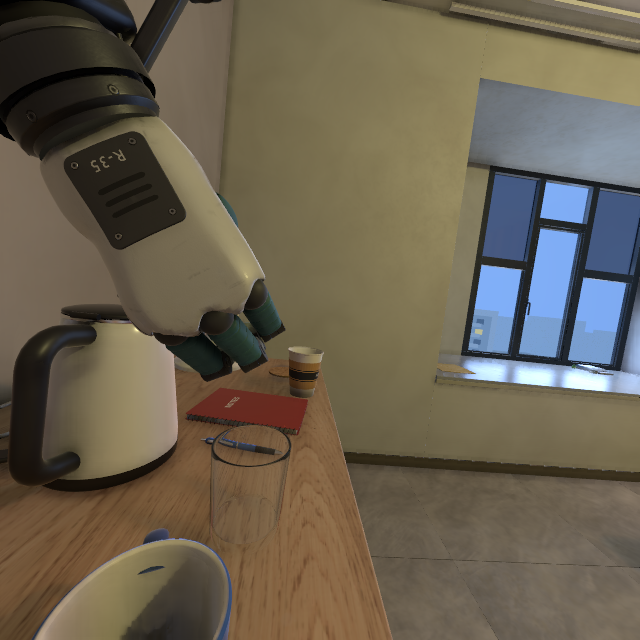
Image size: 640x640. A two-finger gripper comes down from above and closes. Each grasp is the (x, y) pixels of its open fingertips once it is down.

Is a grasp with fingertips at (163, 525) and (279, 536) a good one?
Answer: No

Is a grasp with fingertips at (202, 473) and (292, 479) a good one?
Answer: Yes

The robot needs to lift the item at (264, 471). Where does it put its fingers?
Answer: [[203, 471], [292, 470]]

